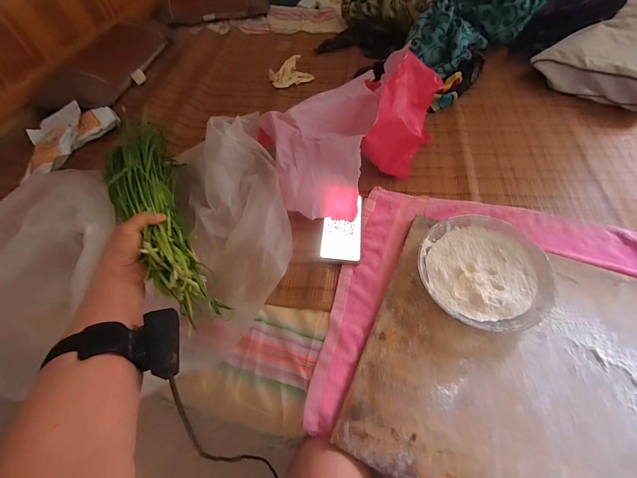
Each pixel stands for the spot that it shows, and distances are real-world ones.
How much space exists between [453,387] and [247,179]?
0.450m

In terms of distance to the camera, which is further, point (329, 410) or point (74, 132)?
point (74, 132)

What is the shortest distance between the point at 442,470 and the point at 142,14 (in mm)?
1425

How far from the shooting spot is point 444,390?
366mm

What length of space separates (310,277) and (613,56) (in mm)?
841

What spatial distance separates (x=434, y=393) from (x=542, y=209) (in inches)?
15.37

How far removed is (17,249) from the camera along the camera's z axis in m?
0.404

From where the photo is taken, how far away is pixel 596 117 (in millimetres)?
630

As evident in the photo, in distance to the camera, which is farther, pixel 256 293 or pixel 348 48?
pixel 348 48

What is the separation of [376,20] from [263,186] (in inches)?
27.09

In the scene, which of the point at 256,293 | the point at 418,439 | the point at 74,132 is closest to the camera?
the point at 418,439

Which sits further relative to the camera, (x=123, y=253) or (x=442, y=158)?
(x=442, y=158)

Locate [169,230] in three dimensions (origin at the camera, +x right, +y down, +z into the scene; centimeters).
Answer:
(-21.1, -1.2, 39.8)

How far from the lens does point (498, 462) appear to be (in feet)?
1.059

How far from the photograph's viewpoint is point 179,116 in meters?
0.736

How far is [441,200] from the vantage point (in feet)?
1.749

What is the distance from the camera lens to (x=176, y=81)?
835mm

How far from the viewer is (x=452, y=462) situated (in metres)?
0.328

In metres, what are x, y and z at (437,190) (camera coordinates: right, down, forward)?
(0.239, -0.097, 0.564)

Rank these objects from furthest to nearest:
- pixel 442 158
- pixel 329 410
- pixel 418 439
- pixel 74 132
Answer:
1. pixel 74 132
2. pixel 442 158
3. pixel 329 410
4. pixel 418 439

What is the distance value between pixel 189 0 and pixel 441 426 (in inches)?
55.06

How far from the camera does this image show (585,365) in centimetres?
36.3

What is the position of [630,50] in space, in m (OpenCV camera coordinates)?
(0.695, -0.419, 0.627)
